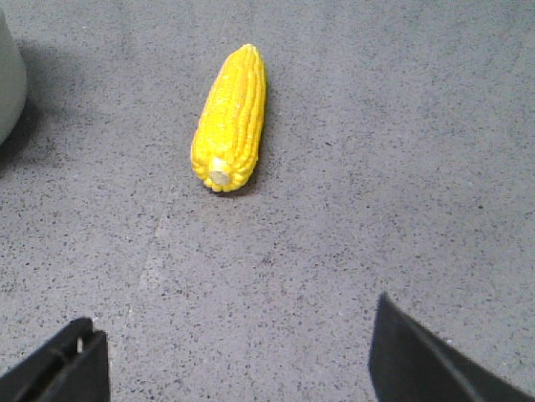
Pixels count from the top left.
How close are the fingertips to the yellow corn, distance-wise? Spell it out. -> twenty-five centimetres
